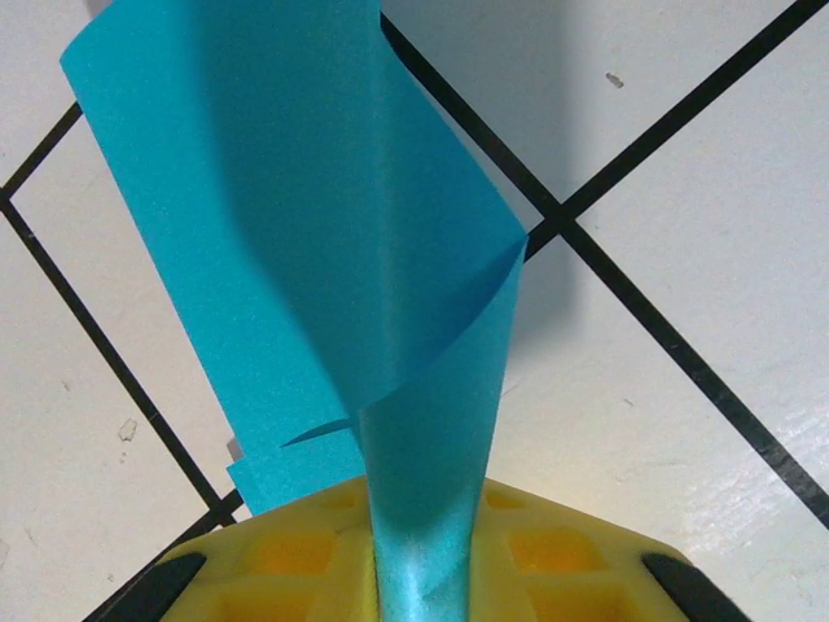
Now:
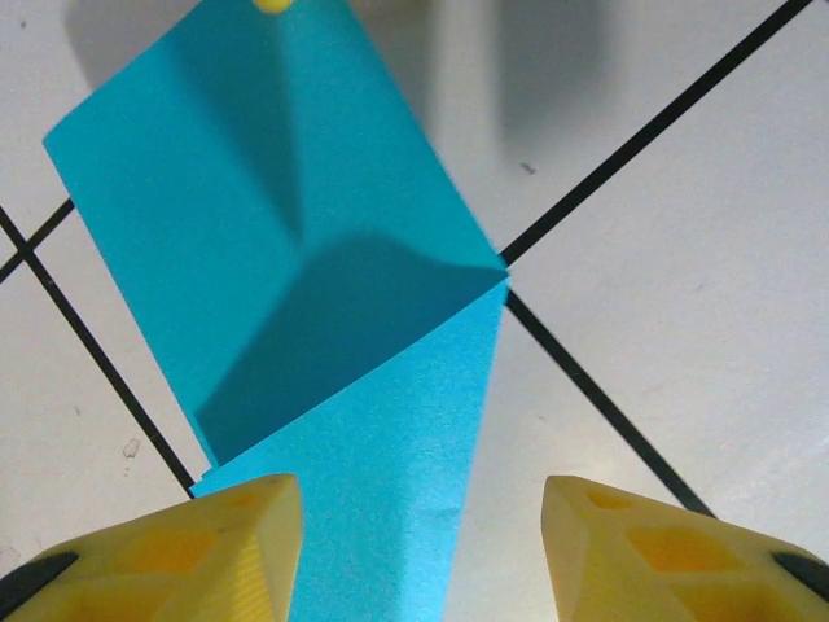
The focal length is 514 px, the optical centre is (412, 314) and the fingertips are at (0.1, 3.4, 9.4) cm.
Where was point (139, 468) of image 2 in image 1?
[137, 453]
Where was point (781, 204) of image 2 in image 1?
out of view
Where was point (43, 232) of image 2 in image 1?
[21, 176]
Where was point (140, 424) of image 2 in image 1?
[137, 403]
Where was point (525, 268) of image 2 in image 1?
[609, 212]
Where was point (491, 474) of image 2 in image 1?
[559, 470]
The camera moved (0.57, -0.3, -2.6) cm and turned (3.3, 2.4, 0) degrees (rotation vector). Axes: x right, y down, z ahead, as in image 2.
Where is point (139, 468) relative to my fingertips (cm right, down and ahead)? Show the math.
Same point in image 1: (137, 453)
Lens distortion: small
Corrected for the turn = (137, 453) rotated by (-3.3, -2.4, 0) degrees = (103, 489)
Disparity in x = 103 - 139 = -36 px
Pixels from centre = 103 - 412 = -309 px
Depth = (focal length * move right - pixels from centre * move ahead) / disparity = (514 * 0.57 - (-309) * (-2.6)) / (-36) = (292.98 - 803.4) / (-36) = -510.42 / (-36) = 14.2 cm
Right of the camera = (x - centre x) * depth / focal length = (139 - 412) * 14.2 / 514 = -7.5 cm
Down from the camera = (y - centre y) * depth / focal length = (468 - 314) * 14.2 / 514 = 4.3 cm
Offset = (right, down, depth) - fingertips = (-7.5, 4.3, 14.2) - (0.1, 3.4, 9.4) = (-7.6, 0.9, 4.8) cm
Between the fingers? no
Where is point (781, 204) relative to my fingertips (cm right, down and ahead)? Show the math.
Same point in image 1: out of view, so can't triangulate
Depth by eye ≈ 11.5 cm
Right of the camera = (x - centre x) * depth / focal length = (781 - 412) * 11.5 / 514 = 8.3 cm
Down from the camera = (y - centre y) * depth / focal length = (204 - 314) * 11.5 / 514 = -2.5 cm
Offset = (right, down, depth) - fingertips = (8.3, -2.5, 11.5) - (0.1, 3.4, 9.4) = (8.2, -5.9, 2.1) cm
Between the fingers? no
